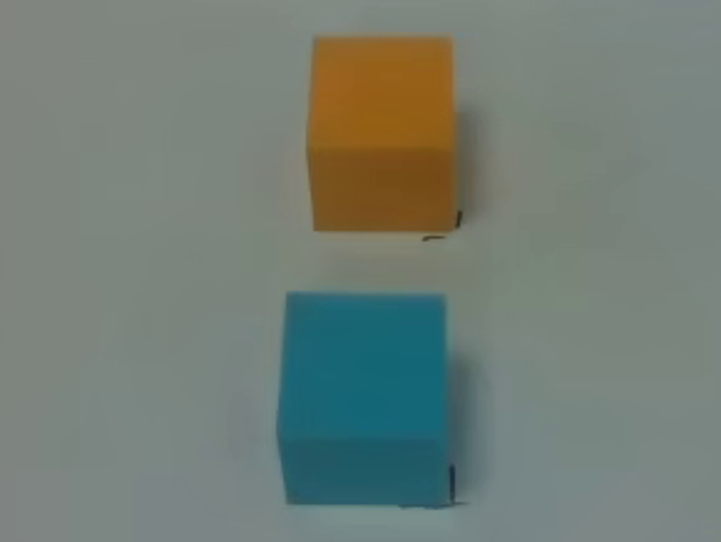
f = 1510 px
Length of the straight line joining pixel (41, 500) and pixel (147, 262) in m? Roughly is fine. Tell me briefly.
roughly 0.08m

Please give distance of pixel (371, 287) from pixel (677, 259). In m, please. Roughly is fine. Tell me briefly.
0.09m or so.

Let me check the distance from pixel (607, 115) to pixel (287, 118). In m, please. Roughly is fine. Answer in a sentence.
It's about 0.10m.

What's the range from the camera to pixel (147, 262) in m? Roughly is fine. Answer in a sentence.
I'd estimate 0.44m.

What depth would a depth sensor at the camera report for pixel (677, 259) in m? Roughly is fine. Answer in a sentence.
It's roughly 0.44m from the lens.

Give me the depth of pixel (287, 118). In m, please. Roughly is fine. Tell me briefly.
Close to 0.47m.

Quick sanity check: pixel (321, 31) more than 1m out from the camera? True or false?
false

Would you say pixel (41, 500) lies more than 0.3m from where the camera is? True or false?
true

